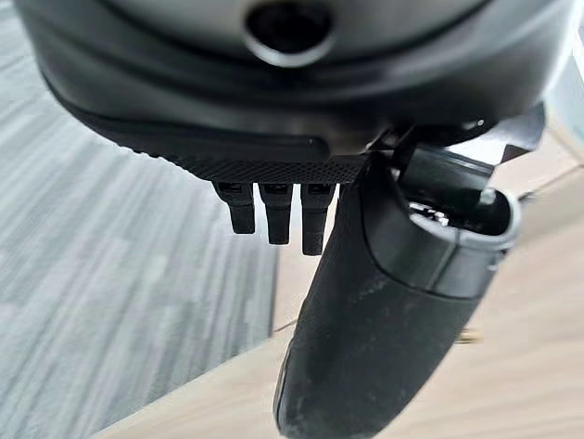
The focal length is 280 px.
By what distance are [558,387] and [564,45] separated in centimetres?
17.6

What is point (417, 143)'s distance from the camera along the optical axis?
5.1 centimetres

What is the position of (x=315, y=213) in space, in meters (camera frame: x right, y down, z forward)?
(0.011, -0.003, 0.127)

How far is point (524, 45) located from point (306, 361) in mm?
82

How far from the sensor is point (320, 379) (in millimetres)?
77

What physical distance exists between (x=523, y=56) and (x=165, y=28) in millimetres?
54

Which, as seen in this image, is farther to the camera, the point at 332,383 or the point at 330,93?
the point at 332,383

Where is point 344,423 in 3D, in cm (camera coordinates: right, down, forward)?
(1.6, 6.1, 8.1)

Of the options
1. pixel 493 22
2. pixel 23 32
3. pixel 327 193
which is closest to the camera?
pixel 493 22

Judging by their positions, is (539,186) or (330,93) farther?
(539,186)

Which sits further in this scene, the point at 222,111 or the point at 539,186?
the point at 539,186

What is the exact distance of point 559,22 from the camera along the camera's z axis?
0.04 metres

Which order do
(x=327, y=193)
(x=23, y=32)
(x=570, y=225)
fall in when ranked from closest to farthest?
(x=327, y=193)
(x=570, y=225)
(x=23, y=32)

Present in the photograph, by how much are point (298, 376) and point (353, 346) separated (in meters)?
0.03

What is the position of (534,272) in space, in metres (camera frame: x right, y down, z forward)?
(0.145, 0.032, 0.161)

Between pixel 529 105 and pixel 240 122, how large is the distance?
2.06 inches

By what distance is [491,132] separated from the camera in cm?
5.2

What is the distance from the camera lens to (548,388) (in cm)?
13.8

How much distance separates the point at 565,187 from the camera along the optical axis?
0.545 ft

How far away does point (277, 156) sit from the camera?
61 mm

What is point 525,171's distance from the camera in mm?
186

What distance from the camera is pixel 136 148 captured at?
0.204ft

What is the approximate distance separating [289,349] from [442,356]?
0.146 feet
